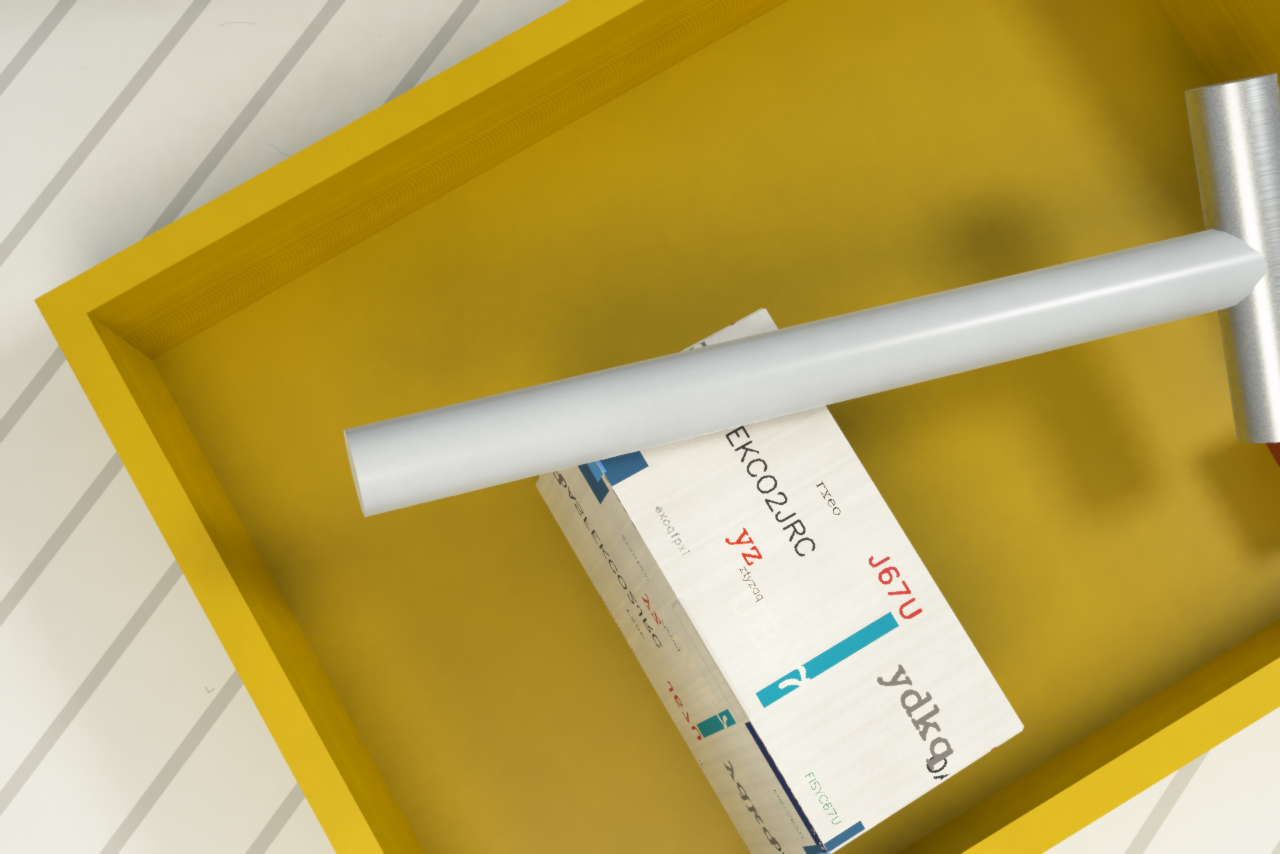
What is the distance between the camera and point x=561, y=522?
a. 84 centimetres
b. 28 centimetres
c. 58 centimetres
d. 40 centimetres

c

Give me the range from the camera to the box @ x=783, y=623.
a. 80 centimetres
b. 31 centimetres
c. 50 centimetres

c

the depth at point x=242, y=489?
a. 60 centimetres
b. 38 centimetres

a

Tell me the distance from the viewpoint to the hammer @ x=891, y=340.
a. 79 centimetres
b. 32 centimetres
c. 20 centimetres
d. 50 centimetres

d

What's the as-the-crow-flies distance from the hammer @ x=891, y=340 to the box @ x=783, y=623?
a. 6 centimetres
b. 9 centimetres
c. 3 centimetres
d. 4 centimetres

b

